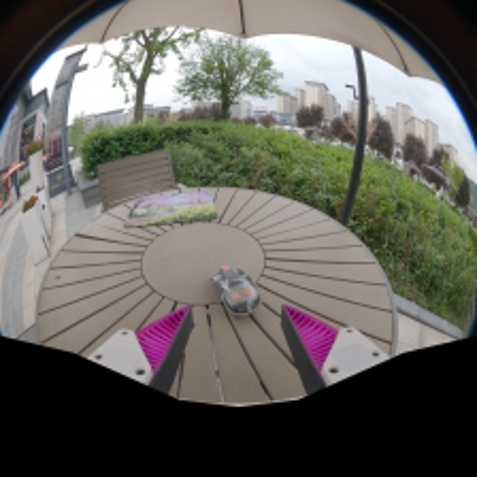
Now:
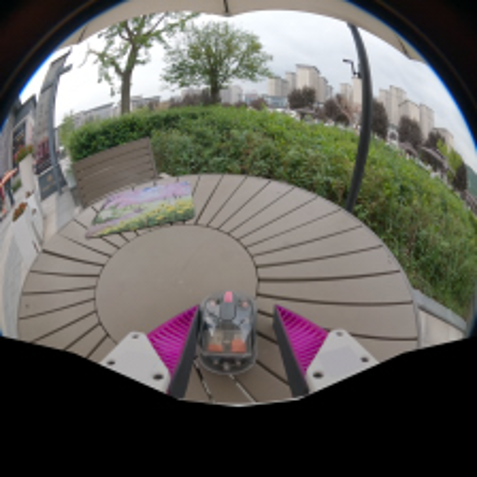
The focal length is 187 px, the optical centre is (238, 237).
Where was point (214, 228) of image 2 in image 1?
[233, 226]
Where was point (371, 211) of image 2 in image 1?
[368, 228]
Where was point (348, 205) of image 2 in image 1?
[343, 220]
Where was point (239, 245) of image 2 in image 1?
[252, 239]
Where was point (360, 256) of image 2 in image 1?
[343, 251]
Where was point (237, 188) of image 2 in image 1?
[250, 199]
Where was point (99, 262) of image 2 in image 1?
[141, 244]
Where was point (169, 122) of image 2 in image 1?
[181, 135]
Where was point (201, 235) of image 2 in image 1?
[224, 230]
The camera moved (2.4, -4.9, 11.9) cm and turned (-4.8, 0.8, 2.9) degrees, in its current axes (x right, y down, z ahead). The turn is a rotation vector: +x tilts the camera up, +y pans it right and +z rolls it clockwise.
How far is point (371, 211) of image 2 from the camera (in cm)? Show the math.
Match in image 1: (368, 228)
Lens distortion: too large to triangulate
Depth ≈ 123.4 cm
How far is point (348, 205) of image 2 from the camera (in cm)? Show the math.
Match in image 1: (343, 220)
Lens distortion: too large to triangulate
Depth ≈ 77.0 cm
